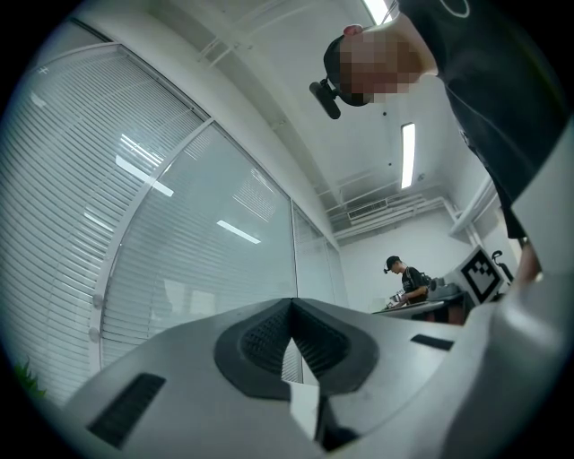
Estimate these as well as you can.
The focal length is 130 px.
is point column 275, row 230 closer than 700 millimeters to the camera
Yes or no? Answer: no
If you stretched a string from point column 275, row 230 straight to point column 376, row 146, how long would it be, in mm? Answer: 2421 millimeters
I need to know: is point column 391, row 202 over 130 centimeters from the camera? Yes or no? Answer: yes
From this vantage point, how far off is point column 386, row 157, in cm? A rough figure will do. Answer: 210 centimeters
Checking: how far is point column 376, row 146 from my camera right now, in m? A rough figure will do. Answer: 1.95 meters
